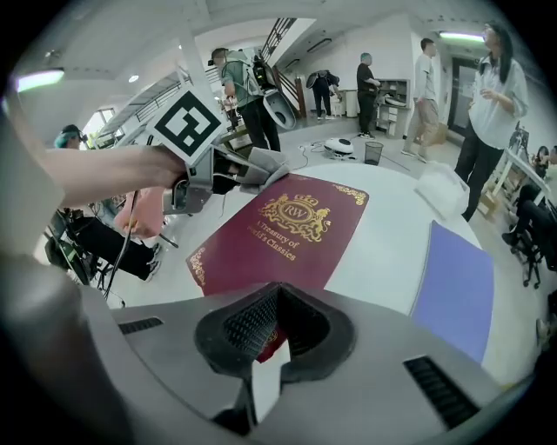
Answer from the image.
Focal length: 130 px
If I'm looking through this camera, how far away is the book at pixel (287, 227)? Answer in a sentence.
Answer: The camera is 15.6 centimeters from the book at pixel (287, 227).
Please estimate how far the cloth at pixel (262, 168) lies from the book at pixel (287, 227). Tell me briefly.
Answer: About 12.8 centimeters.
Which is closer to the camera if you compare the surface at (302, 107) and the surface at (214, 148)? Answer in a sentence.
Answer: The surface at (214, 148) is closer to the camera.
If I drew a straight line from the surface at (302, 107) to the surface at (358, 120), how long would it be? Tell me briefly.
Answer: Roughly 192.7 centimeters in a straight line.
The surface at (320, 152) and the surface at (252, 186): which is further from the camera? Answer in a sentence.
Answer: I'd go with the surface at (320, 152).
In this picture, how far from the camera is the cloth at pixel (262, 168)? Tell me briefly.
Answer: 22.5 centimeters from the camera.
Tell me how far into the scene the surface at (168, 205) sits, measured from the camera. Tell me briefly.
Answer: Around 15.6 centimeters.
How far is the surface at (358, 120) from me, looking through this camera? Answer in a sentence.
Answer: It's roughly 239.6 centimeters from the lens.
